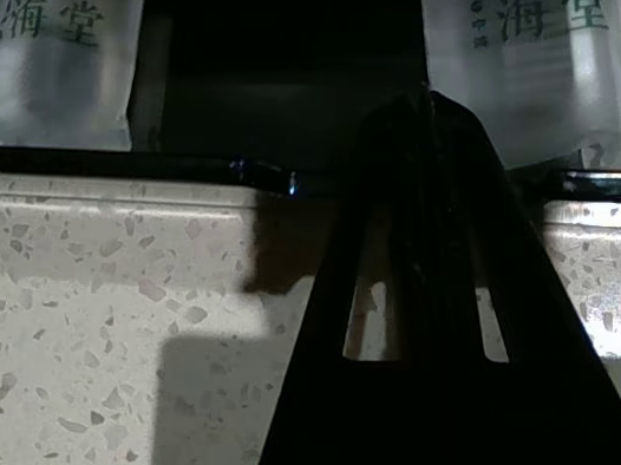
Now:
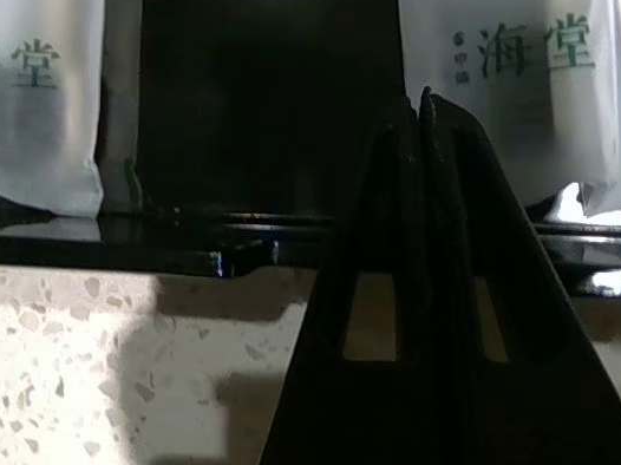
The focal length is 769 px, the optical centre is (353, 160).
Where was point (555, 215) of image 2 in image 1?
hidden
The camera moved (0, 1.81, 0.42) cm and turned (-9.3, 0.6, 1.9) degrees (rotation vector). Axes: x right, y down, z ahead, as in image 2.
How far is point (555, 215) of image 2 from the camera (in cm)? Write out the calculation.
In image 1: hidden, so can't triangulate
Depth ≈ 12.9 cm
